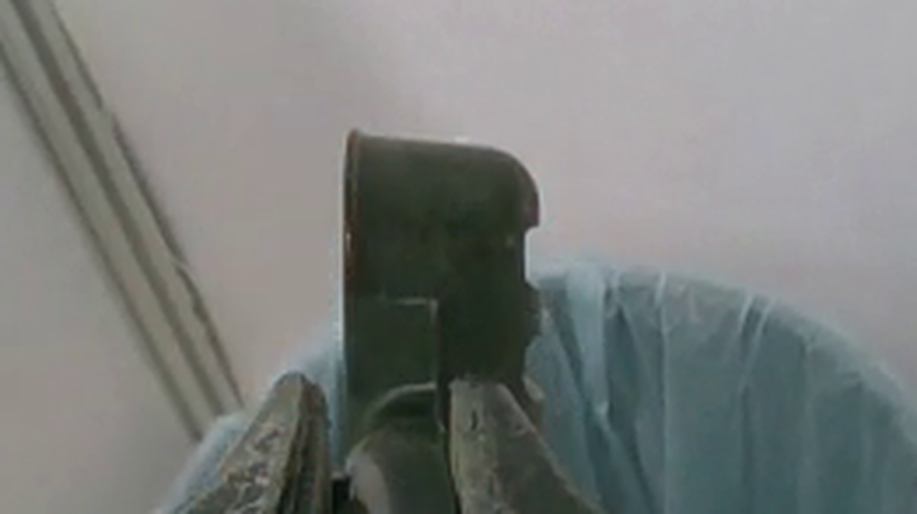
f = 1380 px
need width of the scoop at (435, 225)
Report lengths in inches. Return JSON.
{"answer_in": 1.0}
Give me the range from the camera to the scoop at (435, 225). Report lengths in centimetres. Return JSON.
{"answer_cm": 18.3}
